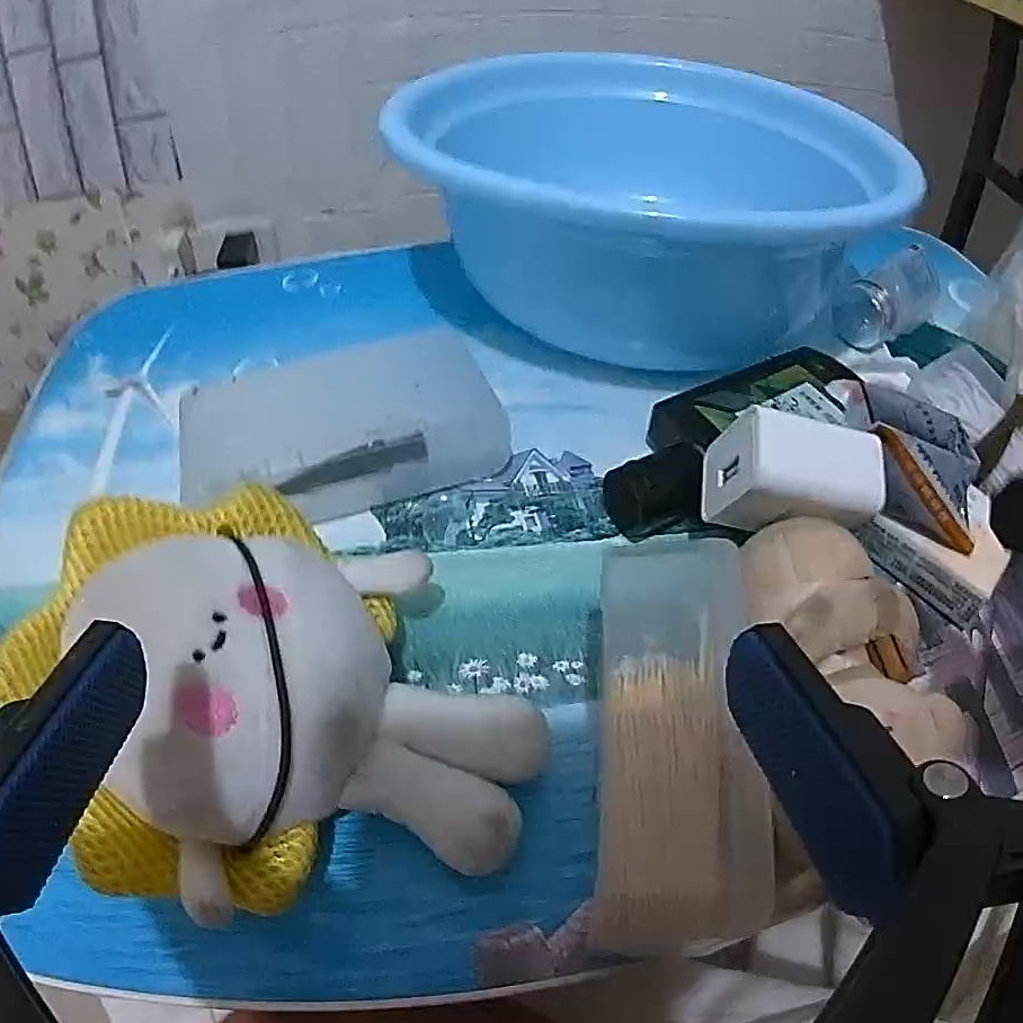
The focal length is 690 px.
(1) which way does the beige plush need to move to get to the frosted flat pouch? left or right?
Solution: Left.
(2) versus the beige plush, is the frosted flat pouch farther or closer in camera depth?
Solution: Farther.
(3) In this image, would the beige plush be right or left of the yellow frill?
Solution: Right.
(4) The yellow frill is where the frosted flat pouch needs to go. Does it have to move closer to the camera or farther from the camera?
Solution: Closer.
(5) If the robot picked up the frosted flat pouch and carried it over to the beige plush, would it move up or down in the image?
Solution: Down.
